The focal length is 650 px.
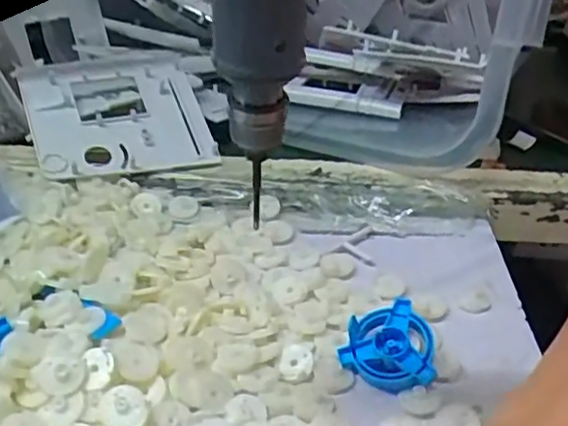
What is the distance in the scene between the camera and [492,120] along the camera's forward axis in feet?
1.664

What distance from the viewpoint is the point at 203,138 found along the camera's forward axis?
1.810ft

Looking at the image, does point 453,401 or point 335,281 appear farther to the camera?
point 335,281

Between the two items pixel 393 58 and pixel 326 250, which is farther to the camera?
pixel 393 58

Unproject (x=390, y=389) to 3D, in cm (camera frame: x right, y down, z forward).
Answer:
(5.9, 9.9, 36.0)

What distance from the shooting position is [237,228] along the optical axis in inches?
19.23

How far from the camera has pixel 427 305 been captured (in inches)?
16.47

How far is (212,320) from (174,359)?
0.133ft

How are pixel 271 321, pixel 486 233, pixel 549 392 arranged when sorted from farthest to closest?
pixel 486 233, pixel 271 321, pixel 549 392

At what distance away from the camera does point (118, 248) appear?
1.488ft

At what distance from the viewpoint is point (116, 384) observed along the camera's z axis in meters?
0.340

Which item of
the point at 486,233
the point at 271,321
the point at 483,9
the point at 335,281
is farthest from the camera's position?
the point at 483,9

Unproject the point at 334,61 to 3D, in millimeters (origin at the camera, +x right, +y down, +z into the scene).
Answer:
(50, -151, 645)

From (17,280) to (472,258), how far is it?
30.8 centimetres

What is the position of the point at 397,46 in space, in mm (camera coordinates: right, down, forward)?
(110, -161, 628)

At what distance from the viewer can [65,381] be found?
334 millimetres

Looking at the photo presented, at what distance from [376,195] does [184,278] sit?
18.0 cm

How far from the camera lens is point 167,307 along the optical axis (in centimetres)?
39.6

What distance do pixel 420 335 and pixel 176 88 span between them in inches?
12.66

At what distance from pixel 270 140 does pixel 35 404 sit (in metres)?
0.193

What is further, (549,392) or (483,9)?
(483,9)

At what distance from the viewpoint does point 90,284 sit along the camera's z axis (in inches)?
15.95

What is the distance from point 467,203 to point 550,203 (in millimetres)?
76
